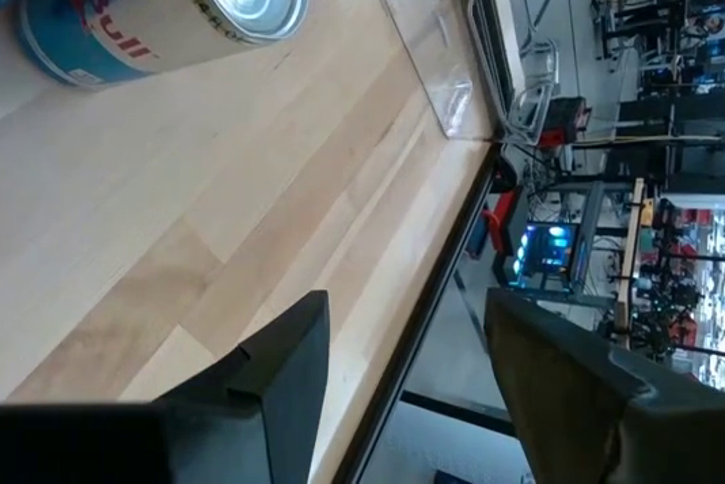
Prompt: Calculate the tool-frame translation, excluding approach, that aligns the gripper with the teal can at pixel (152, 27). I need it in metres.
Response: left 0.085 m / up 0.072 m

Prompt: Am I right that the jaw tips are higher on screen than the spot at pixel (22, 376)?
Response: yes

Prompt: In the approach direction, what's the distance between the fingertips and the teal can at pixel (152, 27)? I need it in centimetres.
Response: 7.9 cm

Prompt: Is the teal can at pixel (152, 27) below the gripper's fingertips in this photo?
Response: no

